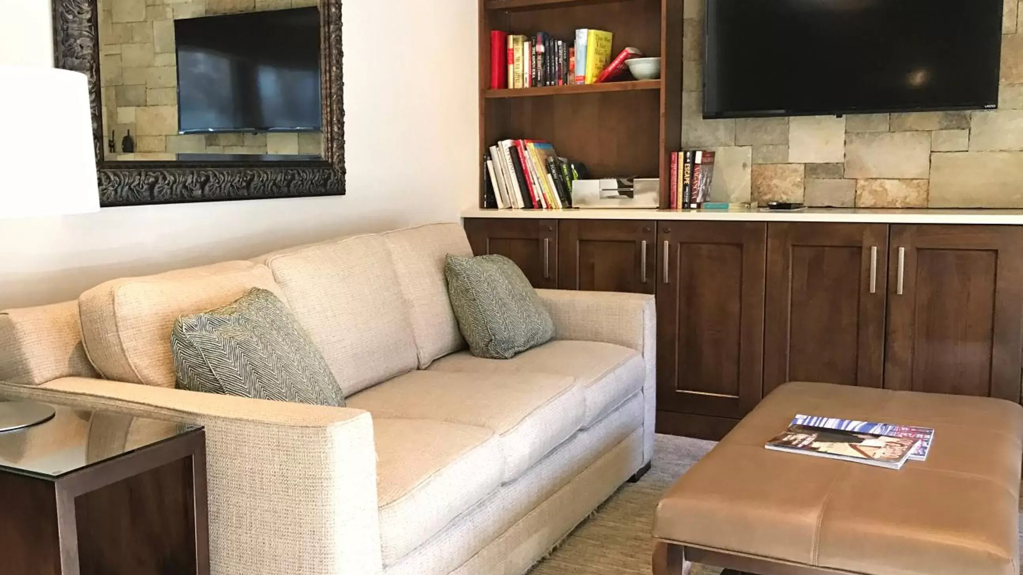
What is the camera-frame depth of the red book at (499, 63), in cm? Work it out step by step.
Edge pixels: (498, 30), (498, 89)
True size across the view ≈ 25.9 cm
Size in pixels = 89 − 30 = 59 px
Focal length ≈ 1000 px
Depth = focal length × true size / size in pixels = 1000 × 25.9 / 59 = 439.0 cm
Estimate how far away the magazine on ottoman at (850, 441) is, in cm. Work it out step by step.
Edge pixels: (770, 440), (928, 456)
True size across the view ≈ 35.1 cm
Size in pixels = √((928 − 770)² + (456 − 440)²) = 159 px
Depth = focal length × true size / size in pixels = 1000 × 35.1 / 159 = 220.8 cm
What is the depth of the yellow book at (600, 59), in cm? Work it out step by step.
Edge pixels: (595, 29), (592, 83)
True size across the view ≈ 22.6 cm
Size in pixels = √((595 − 592)² + (83 − 29)²) = 54 px
Depth = focal length × true size / size in pixels = 1000 × 22.6 / 54 = 418.5 cm
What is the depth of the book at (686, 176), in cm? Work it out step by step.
Edge pixels: (689, 151), (685, 209)
True size across the view ≈ 23.3 cm
Size in pixels = √((689 − 685)² + (209 − 151)²) = 58 px
Depth = focal length × true size / size in pixels = 1000 × 23.3 / 58 = 401.7 cm
